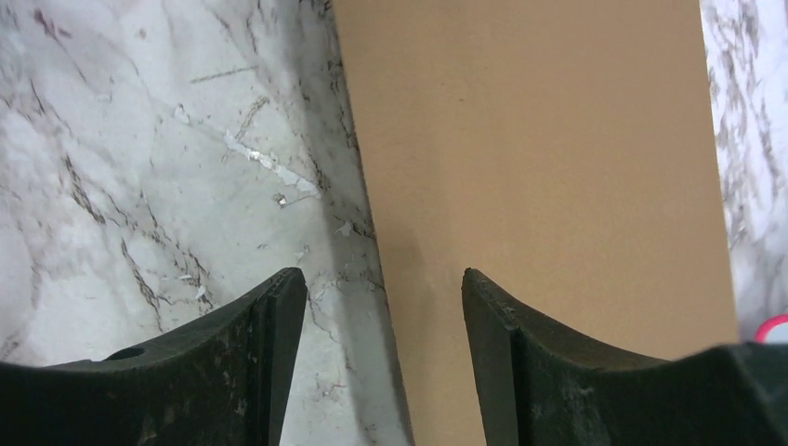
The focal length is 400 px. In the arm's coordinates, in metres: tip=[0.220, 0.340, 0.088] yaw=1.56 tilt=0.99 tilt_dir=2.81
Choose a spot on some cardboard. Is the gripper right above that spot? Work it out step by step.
Cardboard: pixel (531, 111)
Where the gripper would land: (328, 267)
Offset right in the picture ≈ 0.081 m
Offset up in the picture ≈ 0.075 m
Picture right, in the arm's axes = (cos(yaw), sin(yaw)) = (cos(1.56), sin(1.56)) = (0.011, 1.000)
Picture up, in the arm's axes = (-sin(yaw), cos(yaw)) = (-1.000, 0.011)
Move = offset right · picture right + offset up · picture up = 0.081 · (0.011, 1.000) + 0.075 · (-1.000, 0.011) = (-0.074, 0.082) m
Target = tip + move = (0.220, 0.340) + (-0.074, 0.082) = (0.146, 0.422) m
Distance to move = √((-0.074)² + 0.082²) = 0.110 m
Lined up (within 0.02 m)? 0.110 ≥ 0.02, so no
